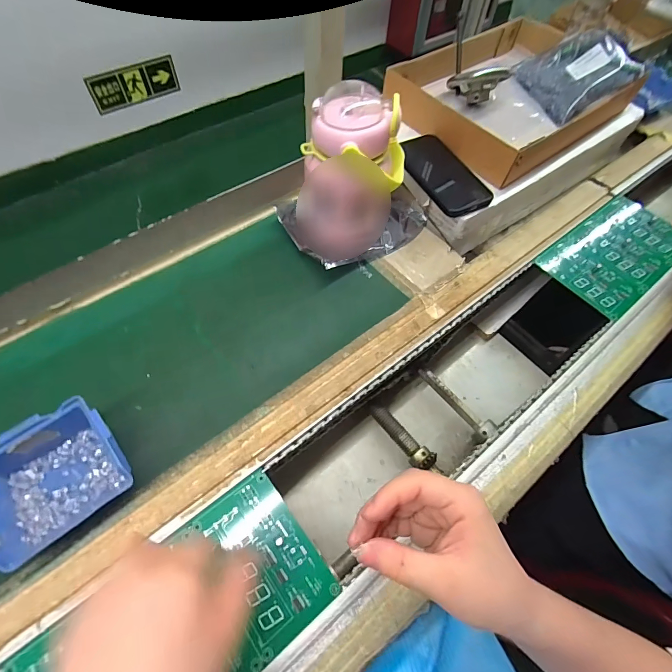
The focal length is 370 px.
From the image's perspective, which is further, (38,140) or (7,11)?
(38,140)

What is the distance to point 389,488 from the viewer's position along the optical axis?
23.0cm

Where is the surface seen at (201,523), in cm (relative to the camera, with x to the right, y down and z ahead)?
(-12.0, 16.8, 33.1)

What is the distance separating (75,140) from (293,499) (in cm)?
249.7

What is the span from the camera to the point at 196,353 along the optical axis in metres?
0.412

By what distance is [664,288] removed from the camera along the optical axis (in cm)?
47.3

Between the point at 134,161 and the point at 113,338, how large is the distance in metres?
1.533

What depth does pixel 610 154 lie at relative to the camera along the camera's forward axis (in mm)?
664

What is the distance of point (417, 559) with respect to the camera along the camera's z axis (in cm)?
22.5

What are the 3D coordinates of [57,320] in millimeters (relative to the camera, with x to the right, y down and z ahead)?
(-319, -18, 425)

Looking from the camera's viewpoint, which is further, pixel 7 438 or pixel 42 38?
pixel 42 38

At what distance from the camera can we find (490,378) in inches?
21.07

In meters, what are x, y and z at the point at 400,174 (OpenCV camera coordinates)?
(0.075, -0.187, 0.430)

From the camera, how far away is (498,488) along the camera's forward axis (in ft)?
1.137

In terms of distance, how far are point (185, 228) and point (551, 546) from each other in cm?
71.2

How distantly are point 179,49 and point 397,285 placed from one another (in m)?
1.595

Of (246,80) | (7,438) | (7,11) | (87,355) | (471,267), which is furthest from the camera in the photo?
(7,11)

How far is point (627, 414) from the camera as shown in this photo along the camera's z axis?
0.668 m

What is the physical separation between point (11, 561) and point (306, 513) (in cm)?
26.5

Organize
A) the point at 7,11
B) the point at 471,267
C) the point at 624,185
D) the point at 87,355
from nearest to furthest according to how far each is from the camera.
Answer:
the point at 87,355 → the point at 471,267 → the point at 624,185 → the point at 7,11

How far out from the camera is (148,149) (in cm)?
159.7

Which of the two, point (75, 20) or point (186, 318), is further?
point (75, 20)

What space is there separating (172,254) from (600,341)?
525 mm
